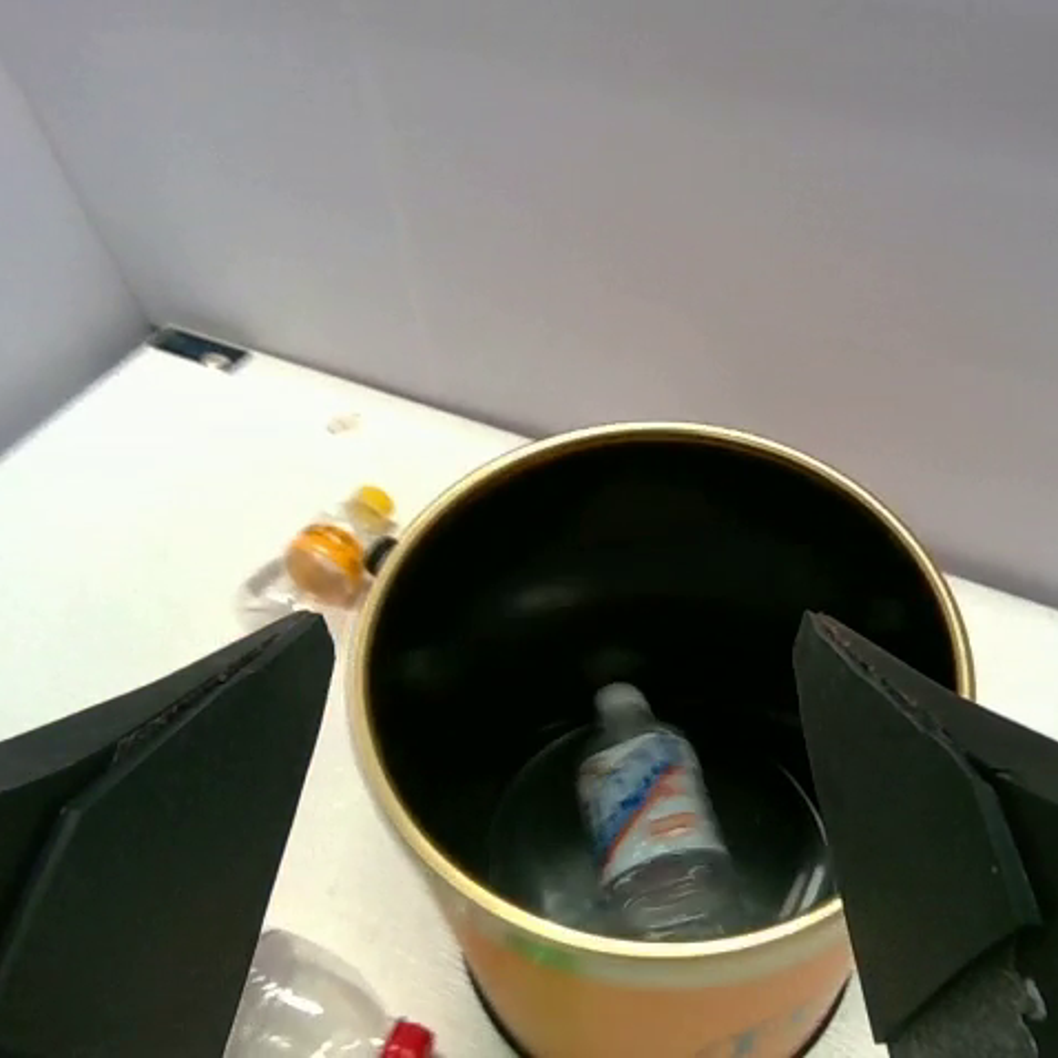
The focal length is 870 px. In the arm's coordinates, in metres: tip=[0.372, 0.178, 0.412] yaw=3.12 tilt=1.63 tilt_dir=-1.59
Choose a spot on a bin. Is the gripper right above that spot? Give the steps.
Bin: pixel (620, 1003)
Going straight down, the gripper lands: below the image
Offset right in the image ≈ 0.003 m
Offset up in the image ≈ -0.011 m (as if seen from straight overhead; perspective puts the point's pixel above the landing spot)
Image right, in the arm's axes = (cos(yaw), sin(yaw)) = (cos(3.12), sin(3.12)) = (-1.000, 0.022)
Image up, in the arm's axes = (-sin(yaw), cos(yaw)) = (-0.022, -1.000)
Move = offset right × image right + offset up × image up = 0.003 × (-1.000, 0.022) + (-0.011) × (-0.022, -1.000) = (-0.003, 0.011) m
New position = tip + move = (0.372, 0.178) + (-0.003, 0.011) = (0.369, 0.189) m
Length of the move = √((-0.003)² + 0.011²) = 0.011 m
Lined up (within 0.02 m)? 0.011 < 0.02, so yes
